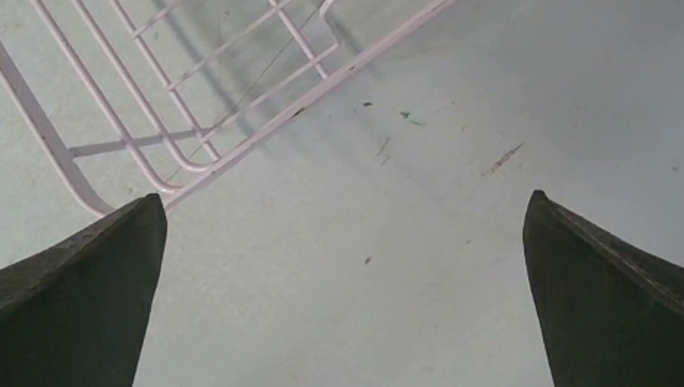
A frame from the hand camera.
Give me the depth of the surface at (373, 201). Somewhere near 11.8 inches.
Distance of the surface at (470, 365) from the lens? I'd estimate 11.8 inches.
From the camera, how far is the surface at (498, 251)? About 11.6 inches.
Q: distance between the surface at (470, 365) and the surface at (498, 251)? About 2.2 inches, straight-line.
